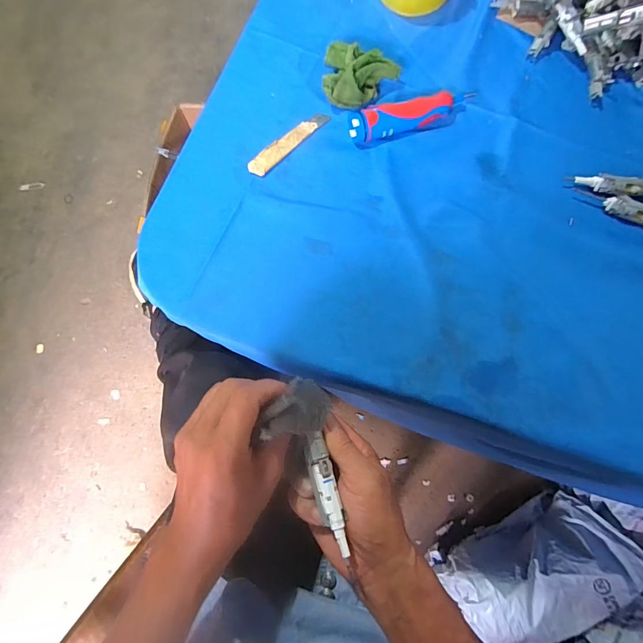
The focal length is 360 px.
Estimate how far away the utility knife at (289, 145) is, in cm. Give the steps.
Edges: (251, 174), (322, 114)
True size parallel to the image plane ≈ 11.1 cm
Apparent size = √((322 − 251)² + (174 − 114)²) = 93 px
Distance = focal length × true size / apparent size = 360 × 11.1 / 93 = 43.0 cm
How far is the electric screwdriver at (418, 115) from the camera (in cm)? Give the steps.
Edges: (348, 130), (474, 96)
True size parallel to the image plane ≈ 15.4 cm
Apparent size = √((474 − 348)² + (130 − 96)²) = 131 px
Distance = focal length × true size / apparent size = 360 × 15.4 / 131 = 42.3 cm
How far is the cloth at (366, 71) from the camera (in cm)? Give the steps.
Edges: (323, 76), (399, 76)
True size parallel to the image plane ≈ 9.3 cm
Apparent size = 399 − 323 = 76 px
Distance = focal length × true size / apparent size = 360 × 9.3 / 76 = 44.1 cm
